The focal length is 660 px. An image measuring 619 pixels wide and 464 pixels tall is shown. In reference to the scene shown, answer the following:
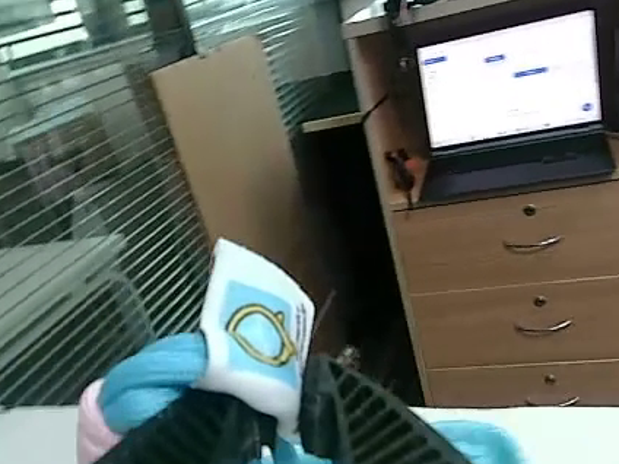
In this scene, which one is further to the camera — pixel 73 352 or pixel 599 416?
pixel 73 352

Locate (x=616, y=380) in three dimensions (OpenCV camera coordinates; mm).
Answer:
(605, 292, 1298)

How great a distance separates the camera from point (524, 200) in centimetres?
121.4

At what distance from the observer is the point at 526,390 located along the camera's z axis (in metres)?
1.39

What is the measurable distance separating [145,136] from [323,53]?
822mm

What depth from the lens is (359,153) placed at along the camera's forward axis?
1702 mm

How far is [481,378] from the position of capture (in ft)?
4.64

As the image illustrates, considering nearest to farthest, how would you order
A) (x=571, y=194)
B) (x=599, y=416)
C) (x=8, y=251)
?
1. (x=599, y=416)
2. (x=8, y=251)
3. (x=571, y=194)

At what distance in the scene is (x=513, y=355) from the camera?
1.35m

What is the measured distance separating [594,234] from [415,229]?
1.059 ft

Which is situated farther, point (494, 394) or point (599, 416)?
point (494, 394)

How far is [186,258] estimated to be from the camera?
45.93 inches

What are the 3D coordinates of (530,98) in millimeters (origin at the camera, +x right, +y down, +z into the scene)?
(433, -261, 1317)

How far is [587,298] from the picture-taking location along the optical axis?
1243 mm

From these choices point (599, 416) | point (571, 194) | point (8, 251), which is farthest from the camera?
point (571, 194)

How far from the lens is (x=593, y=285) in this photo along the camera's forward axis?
122.9 centimetres

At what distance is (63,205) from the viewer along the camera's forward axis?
0.93 m

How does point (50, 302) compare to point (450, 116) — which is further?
point (450, 116)

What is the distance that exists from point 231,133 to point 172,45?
0.622 ft

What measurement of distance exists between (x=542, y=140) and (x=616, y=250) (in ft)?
0.93

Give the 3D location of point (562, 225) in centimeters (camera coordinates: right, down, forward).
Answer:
(45.5, -1.1, 119.7)

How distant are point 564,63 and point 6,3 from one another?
959mm

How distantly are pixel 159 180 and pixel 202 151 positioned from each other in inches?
4.26
